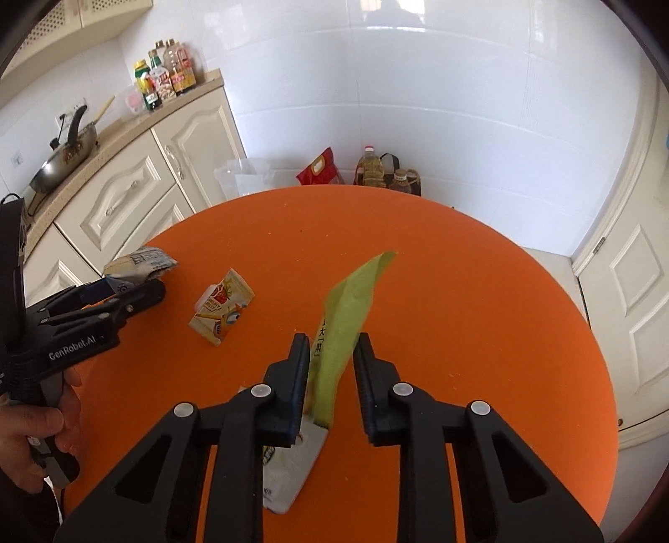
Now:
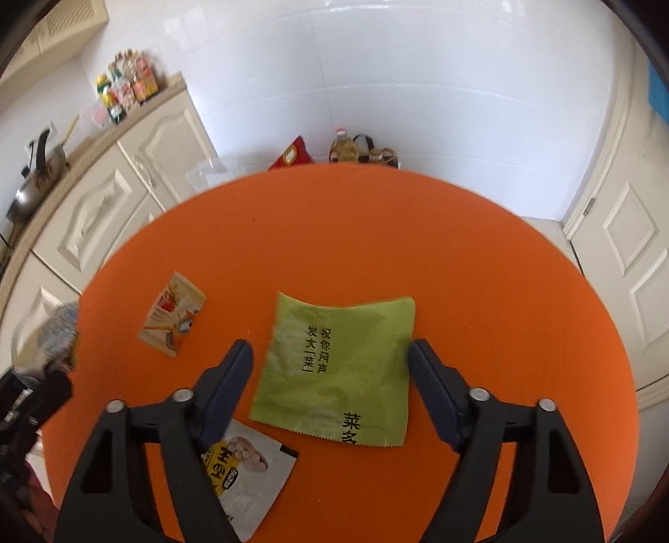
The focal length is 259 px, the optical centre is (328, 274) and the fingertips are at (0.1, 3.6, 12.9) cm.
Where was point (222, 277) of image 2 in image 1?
[272, 277]
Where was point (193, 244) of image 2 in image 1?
[242, 241]
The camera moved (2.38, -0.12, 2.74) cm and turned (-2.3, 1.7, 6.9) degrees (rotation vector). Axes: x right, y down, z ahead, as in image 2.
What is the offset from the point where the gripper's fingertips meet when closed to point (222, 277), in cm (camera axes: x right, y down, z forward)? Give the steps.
Match in image 1: (272, 277)
Lens distortion: too large to triangulate
Estimated depth ≈ 17.3 cm
Right of the camera ≈ -7.5 cm
Down from the camera ≈ 0.2 cm
Offset = (right, down, depth) - fingertips = (-7.5, 0.2, 17.3) - (0.1, 3.6, 12.9) = (-7.6, -3.4, 4.4) cm
Between the fingers? no
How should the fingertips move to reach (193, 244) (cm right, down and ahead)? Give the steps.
Match in image 1: (242, 241)
Lens distortion: too large to triangulate
Estimated depth ≈ 20.1 cm
Right of the camera ≈ -11.7 cm
Down from the camera ≈ -2.7 cm
Offset = (right, down, depth) - fingertips = (-11.7, -2.7, 20.1) - (0.1, 3.6, 12.9) = (-11.8, -6.3, 7.2) cm
Between the fingers? no
